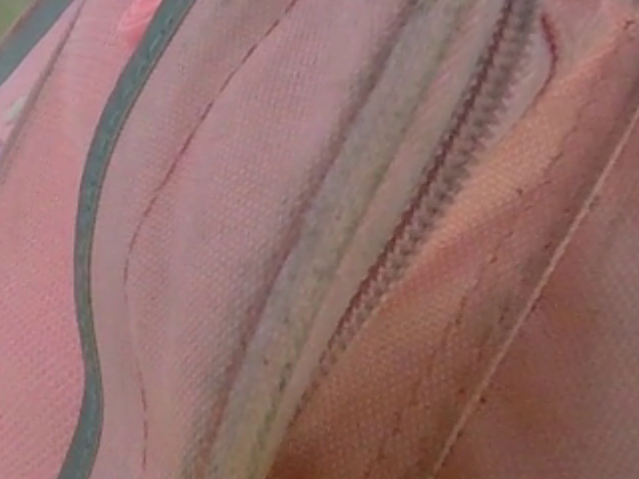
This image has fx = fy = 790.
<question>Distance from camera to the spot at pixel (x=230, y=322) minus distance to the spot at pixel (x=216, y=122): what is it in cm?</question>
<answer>I'd say -2.1cm.</answer>
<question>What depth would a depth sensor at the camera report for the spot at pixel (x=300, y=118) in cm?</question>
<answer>It's roughly 9.3cm from the lens.</answer>
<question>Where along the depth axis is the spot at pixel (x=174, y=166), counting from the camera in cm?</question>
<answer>10.9cm or so.</answer>
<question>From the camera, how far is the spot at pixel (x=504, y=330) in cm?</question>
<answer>10.1cm from the camera.</answer>
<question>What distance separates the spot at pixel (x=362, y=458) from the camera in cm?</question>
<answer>That's 9.3cm.</answer>
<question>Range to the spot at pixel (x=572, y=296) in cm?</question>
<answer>10.2cm.</answer>
